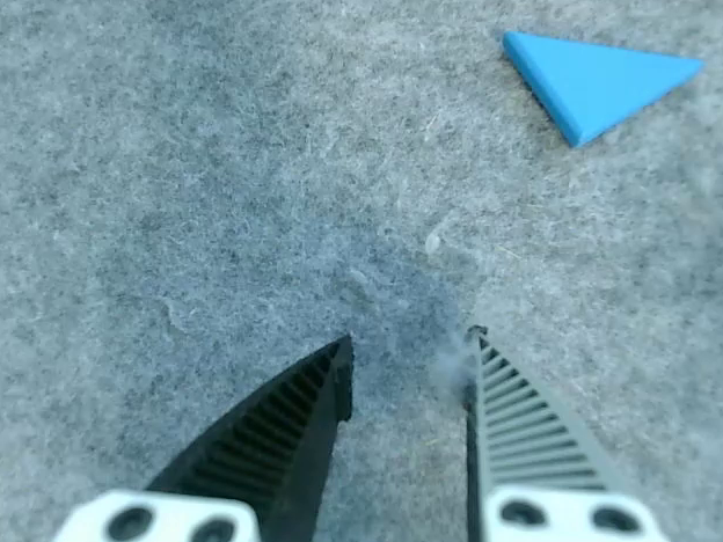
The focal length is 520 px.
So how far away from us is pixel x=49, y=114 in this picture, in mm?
156 mm
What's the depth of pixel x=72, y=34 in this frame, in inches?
6.2 in
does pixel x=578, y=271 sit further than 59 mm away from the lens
Yes
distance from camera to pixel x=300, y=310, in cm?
13.9 cm
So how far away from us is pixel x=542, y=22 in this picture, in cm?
14.0 cm
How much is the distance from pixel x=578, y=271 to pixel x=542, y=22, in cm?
6.7 cm
